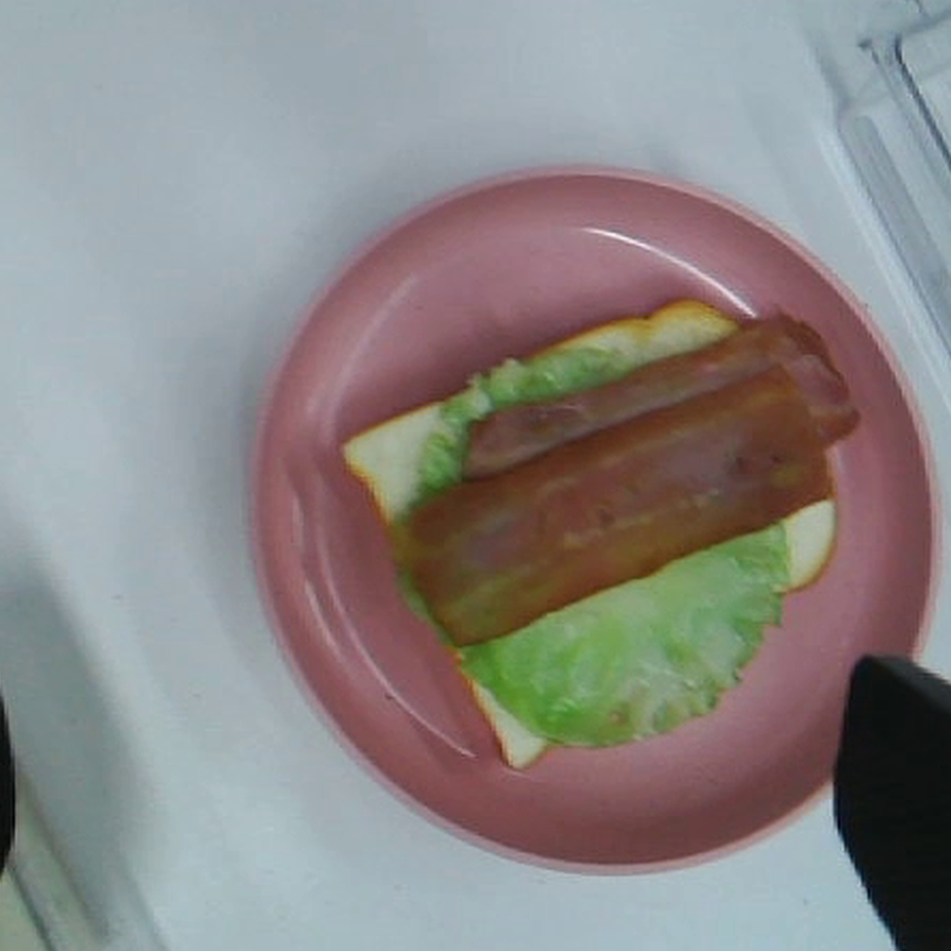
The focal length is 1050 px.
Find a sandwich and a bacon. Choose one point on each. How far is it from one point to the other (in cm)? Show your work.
Sandwich: pixel (605, 518), depth ≈ 30.9 cm
Bacon: pixel (509, 546), depth ≈ 30.6 cm
Difference across the image ≈ 2.9 cm
Depth difference = 30.9 - 30.6 = 0.3 cm
Straight-line distance = sqrt(difference across the image^2 + depth difference^2) = sqrt(2.9^2 + 0.3^2) = 2.9 cm
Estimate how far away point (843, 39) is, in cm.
36.3
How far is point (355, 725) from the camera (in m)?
0.316
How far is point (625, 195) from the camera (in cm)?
32.6
